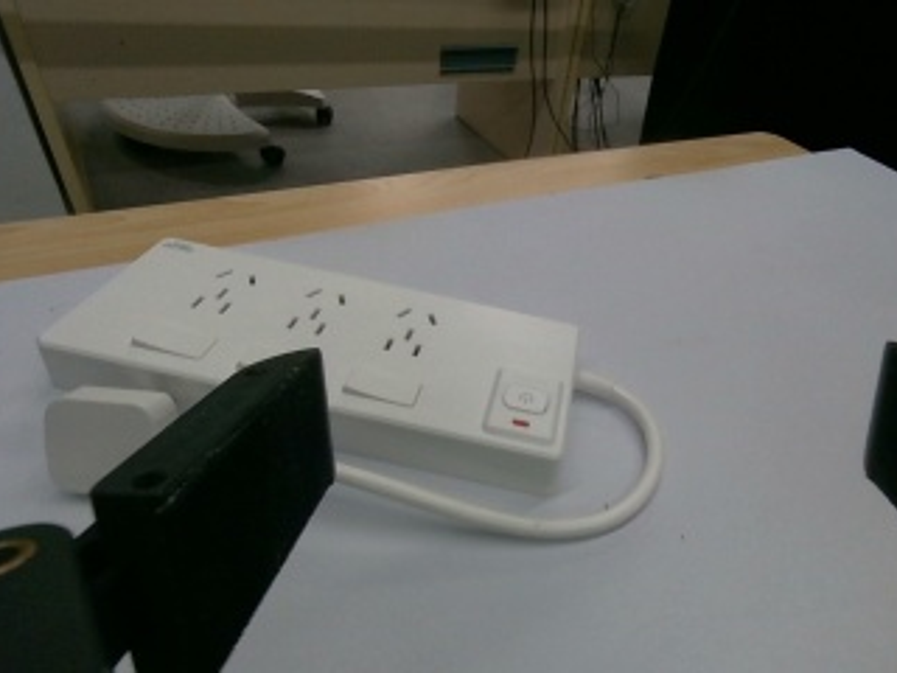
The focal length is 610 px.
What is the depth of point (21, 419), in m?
0.24
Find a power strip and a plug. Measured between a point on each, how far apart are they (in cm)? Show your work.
Power strip: pixel (354, 343), depth ≈ 26.5 cm
Plug: pixel (102, 427), depth ≈ 20.6 cm
Offset in the image plane ≈ 7.4 cm
Depth offset = 26.5 - 20.6 = 5.9 cm
Straight-line distance = sqrt(offset in the image plane^2 + depth offset^2) = sqrt(7.4^2 + 5.9^2) = 9.5 cm
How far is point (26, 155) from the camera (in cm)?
112.1
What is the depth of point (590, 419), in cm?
28.8
